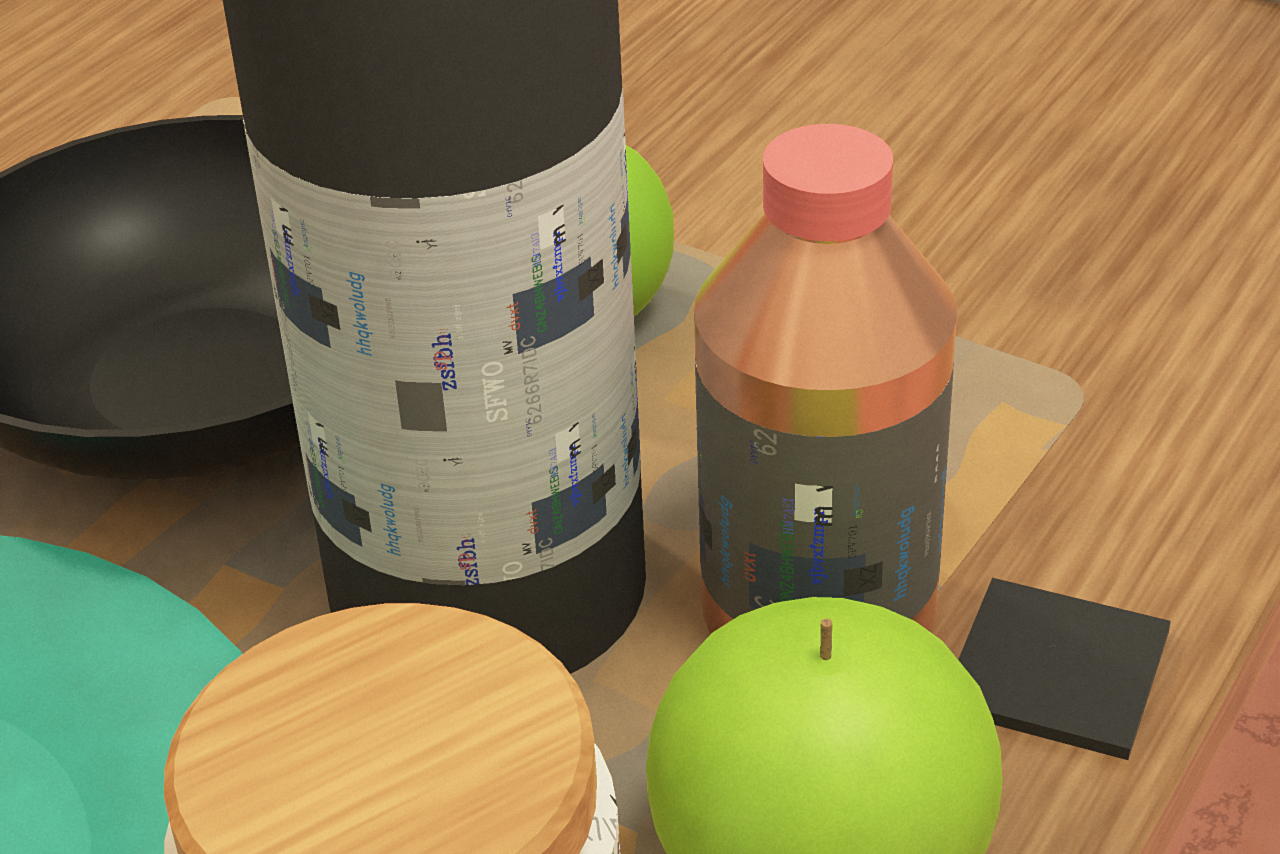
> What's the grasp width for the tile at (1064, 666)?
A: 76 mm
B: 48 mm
B
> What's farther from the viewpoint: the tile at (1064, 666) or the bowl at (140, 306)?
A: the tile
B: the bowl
B
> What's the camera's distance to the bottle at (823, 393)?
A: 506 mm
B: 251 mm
A
